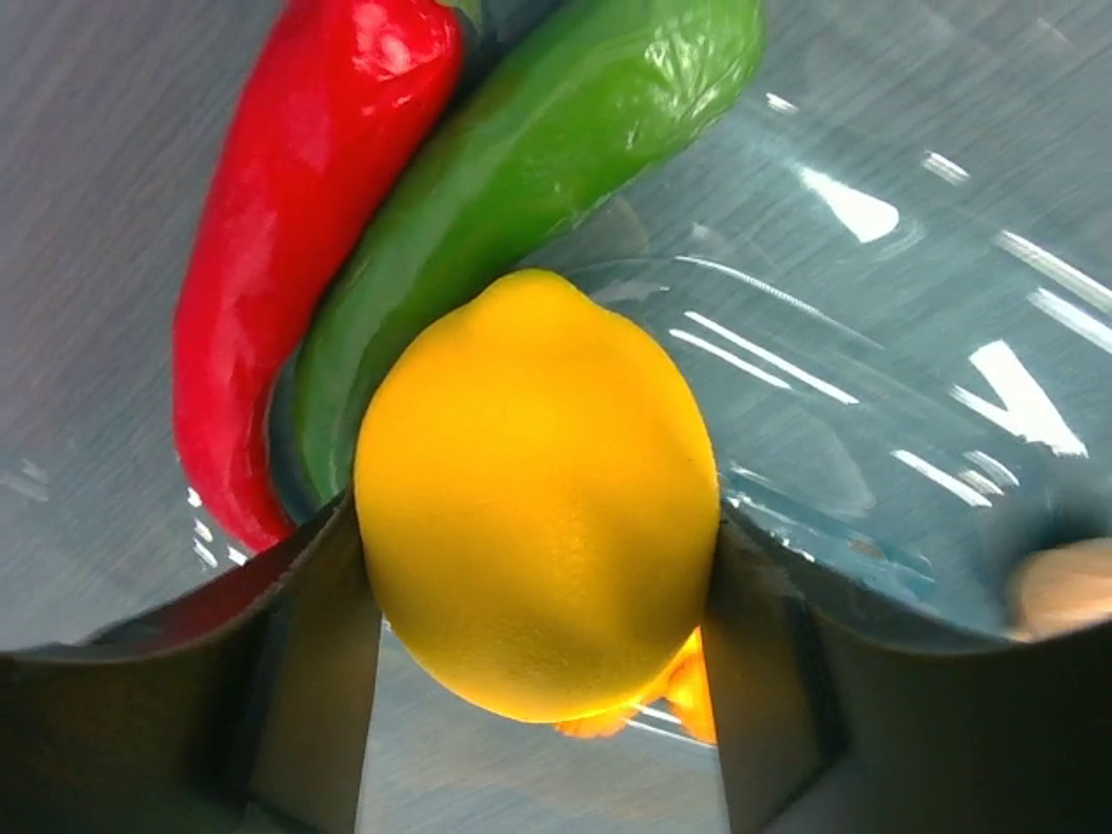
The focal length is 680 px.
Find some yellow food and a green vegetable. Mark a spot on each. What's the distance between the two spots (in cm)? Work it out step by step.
Yellow food: at (539, 482), depth ~ 10.5 cm
Green vegetable: at (615, 86), depth ~ 10.5 cm
Offset in the image plane ~ 6.3 cm
Depth offset = 10.5 - 10.5 = 0.0 cm
Total distance = sqrt(offset in the image plane**2 + depth offset**2) = sqrt(6.3**2 + 0.0**2) = 6.3 cm
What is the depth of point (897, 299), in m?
0.159
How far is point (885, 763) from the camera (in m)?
0.063
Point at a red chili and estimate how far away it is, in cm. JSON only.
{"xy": [353, 79], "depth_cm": 10.5}
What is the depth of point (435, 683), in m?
0.239
